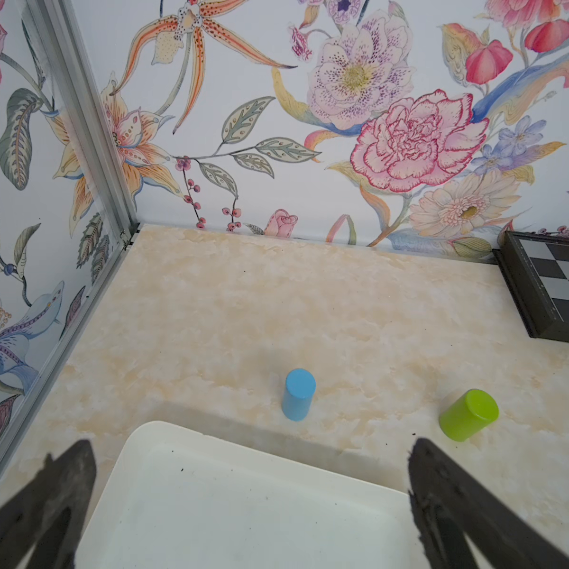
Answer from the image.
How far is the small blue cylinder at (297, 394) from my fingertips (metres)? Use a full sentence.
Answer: The straight-line distance between the gripper tips and the small blue cylinder at (297, 394) is 0.222 meters.
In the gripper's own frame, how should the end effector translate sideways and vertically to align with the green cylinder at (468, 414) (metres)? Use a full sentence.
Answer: To center the green cylinder at (468, 414) on the tool axis, the gripper moves 0.202 meters to the right and 0.156 meters down.
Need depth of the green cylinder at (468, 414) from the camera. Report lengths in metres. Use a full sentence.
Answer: The image puts the green cylinder at (468, 414) at a depth of 0.301 meters.
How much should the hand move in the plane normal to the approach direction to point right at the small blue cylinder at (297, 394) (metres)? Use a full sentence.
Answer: The sideways and vertical offset from the gripper's axis to the small blue cylinder at (297, 394) is 0.041 meters to the right and 0.145 meters down.
